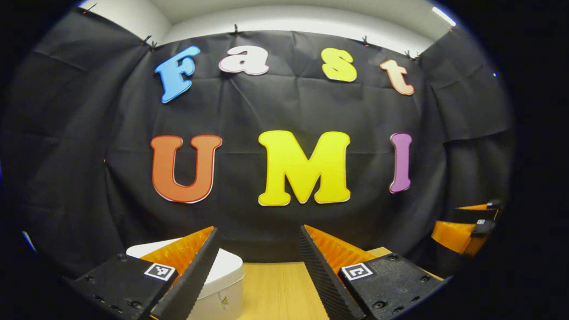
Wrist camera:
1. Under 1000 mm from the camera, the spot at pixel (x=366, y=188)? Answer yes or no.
yes
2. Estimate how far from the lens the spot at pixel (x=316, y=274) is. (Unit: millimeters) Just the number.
88
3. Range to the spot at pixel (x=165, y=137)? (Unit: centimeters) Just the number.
60
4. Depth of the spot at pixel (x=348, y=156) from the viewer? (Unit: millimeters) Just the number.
677
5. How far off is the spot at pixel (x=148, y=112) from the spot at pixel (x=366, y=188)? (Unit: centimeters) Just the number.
106
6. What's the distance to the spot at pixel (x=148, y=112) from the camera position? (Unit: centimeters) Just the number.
60
